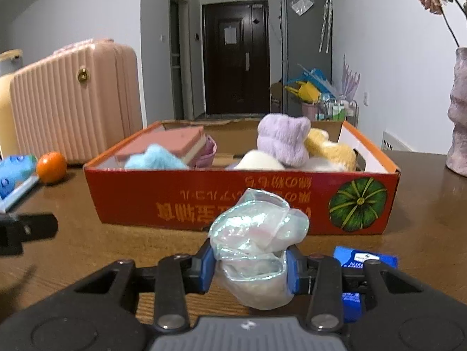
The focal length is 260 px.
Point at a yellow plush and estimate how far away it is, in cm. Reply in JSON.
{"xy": [330, 147], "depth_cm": 32.1}
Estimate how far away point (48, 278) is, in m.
0.188
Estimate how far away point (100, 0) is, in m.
2.029
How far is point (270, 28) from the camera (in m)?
4.052
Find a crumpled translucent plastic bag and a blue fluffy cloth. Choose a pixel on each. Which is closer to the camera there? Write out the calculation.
Crumpled translucent plastic bag: at (259, 232), depth ≈ 12.5 cm
Blue fluffy cloth: at (154, 158), depth ≈ 24.1 cm
Depths: 12.5 < 24.1
Closer: crumpled translucent plastic bag
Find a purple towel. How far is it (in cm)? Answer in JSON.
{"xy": [284, 140], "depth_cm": 27.4}
